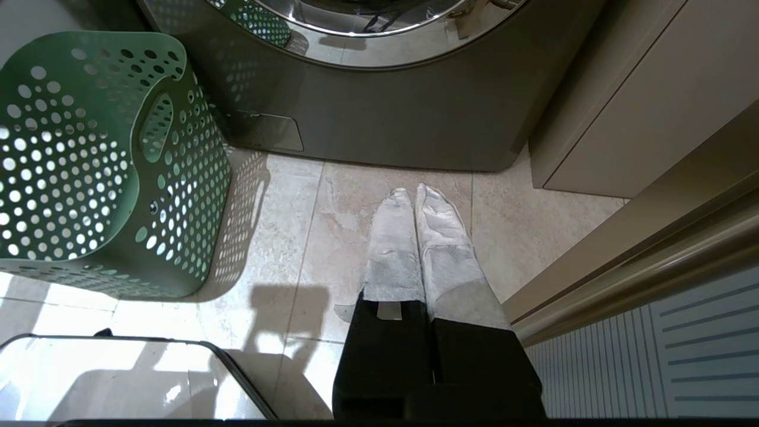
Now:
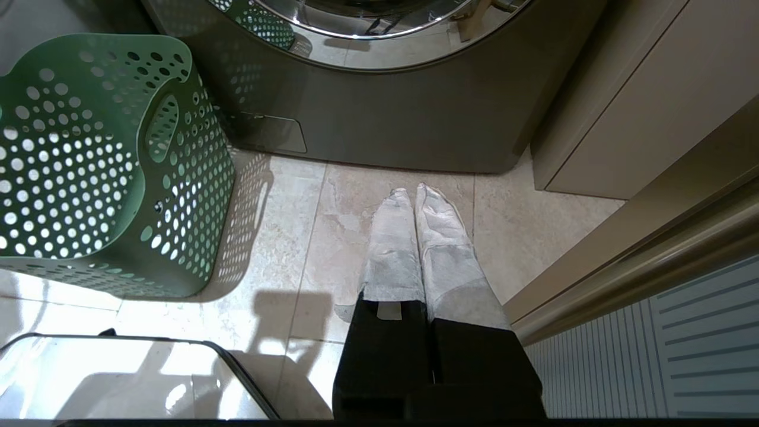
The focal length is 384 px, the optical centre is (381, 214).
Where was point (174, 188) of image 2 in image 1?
[169, 188]
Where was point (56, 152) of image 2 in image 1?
[48, 151]
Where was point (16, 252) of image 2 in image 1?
[9, 253]
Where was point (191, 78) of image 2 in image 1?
[186, 76]
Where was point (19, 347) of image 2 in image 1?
[13, 347]
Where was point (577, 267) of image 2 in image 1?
[576, 266]
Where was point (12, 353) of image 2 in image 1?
[6, 353]
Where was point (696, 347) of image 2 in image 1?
[699, 350]
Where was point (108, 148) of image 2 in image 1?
[102, 147]
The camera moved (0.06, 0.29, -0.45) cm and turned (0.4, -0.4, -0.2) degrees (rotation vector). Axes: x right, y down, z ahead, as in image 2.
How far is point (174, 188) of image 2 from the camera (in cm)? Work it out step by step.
In image 1: (169, 188)
Lens distortion: small
Without the rotation = (169, 188) rotated by (-0.4, 0.4, 0.2) degrees = (173, 190)
Disparity in y = 190 - 188 = 2 px, too small to triangulate
Estimated depth: about 56.0 cm
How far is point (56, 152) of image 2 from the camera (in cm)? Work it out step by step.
In image 1: (48, 151)
Lens distortion: small
Without the rotation = (48, 151) rotated by (-0.4, 0.4, 0.2) degrees = (53, 153)
Disparity in x = 53 - 56 = -3 px, too small to triangulate
Estimated depth: about 64.1 cm
